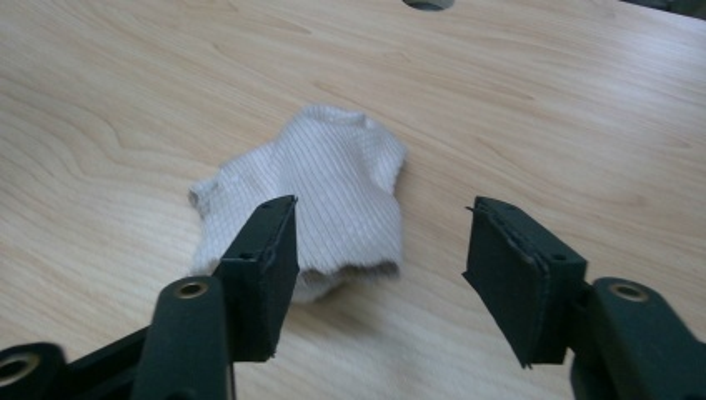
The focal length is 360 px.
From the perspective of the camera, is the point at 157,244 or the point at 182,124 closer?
the point at 157,244

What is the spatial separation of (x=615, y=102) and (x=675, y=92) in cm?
4.9

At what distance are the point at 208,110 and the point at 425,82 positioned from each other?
0.486 feet

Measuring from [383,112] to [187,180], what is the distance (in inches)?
4.98

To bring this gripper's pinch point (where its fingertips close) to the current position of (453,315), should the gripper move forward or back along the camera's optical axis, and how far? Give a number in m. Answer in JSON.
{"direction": "forward", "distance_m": 0.050}

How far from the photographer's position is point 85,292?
16.4 cm

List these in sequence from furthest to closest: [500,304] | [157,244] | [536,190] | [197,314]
[536,190]
[157,244]
[500,304]
[197,314]

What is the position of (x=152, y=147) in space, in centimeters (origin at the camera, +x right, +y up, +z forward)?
(-11.9, 3.1, 21.5)

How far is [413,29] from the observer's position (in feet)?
0.962

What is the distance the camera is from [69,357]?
148 mm

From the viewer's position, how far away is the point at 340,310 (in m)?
0.162

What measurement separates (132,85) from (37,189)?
0.091 m

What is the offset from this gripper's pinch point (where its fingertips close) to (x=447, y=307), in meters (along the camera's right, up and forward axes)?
(0.034, -0.042, 0.051)

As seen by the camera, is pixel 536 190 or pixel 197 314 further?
pixel 536 190

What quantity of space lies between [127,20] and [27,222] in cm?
19.2

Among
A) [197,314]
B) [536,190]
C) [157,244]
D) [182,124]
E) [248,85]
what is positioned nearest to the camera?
[197,314]

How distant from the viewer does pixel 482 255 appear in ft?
0.314

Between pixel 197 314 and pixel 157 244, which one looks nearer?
pixel 197 314

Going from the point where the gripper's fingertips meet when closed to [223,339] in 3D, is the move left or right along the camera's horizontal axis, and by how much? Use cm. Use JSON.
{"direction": "left", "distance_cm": 2.9}

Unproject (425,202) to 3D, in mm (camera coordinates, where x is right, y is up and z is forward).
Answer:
(40, -2, 196)

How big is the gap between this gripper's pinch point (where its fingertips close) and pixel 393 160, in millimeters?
90

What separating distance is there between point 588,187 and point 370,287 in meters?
0.140

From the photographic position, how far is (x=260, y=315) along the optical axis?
0.238 feet

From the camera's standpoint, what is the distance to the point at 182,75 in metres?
0.254

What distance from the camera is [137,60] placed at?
0.262 metres

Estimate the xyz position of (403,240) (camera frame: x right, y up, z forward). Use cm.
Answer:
(2.6, -2.1, 18.3)

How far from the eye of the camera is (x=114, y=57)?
26.4cm
